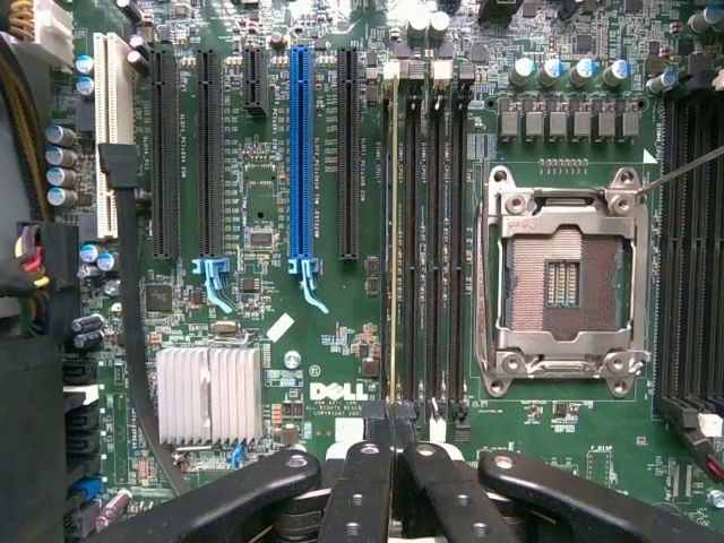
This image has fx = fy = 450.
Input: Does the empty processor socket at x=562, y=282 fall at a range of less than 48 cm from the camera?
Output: yes
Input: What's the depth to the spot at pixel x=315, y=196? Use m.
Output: ~0.201 m
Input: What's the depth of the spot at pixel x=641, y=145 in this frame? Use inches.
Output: ~7.8 in
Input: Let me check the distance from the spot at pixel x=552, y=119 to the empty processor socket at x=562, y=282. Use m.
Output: ~0.071 m
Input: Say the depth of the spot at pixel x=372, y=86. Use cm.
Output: ~19.7 cm
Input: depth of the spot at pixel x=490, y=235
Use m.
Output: ~0.198 m
